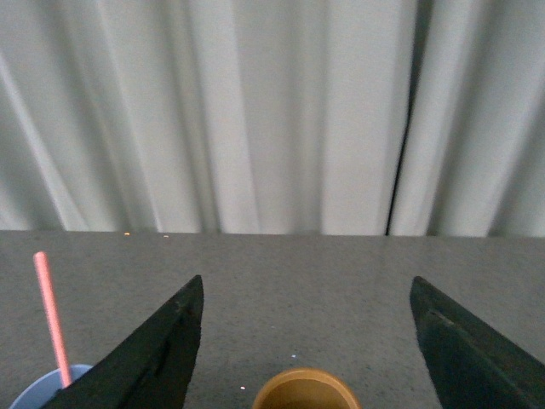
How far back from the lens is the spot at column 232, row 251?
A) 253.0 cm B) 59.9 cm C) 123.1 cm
B) 59.9 cm
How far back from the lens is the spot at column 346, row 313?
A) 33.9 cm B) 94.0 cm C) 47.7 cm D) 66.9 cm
C) 47.7 cm
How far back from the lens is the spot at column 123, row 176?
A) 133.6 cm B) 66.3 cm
B) 66.3 cm
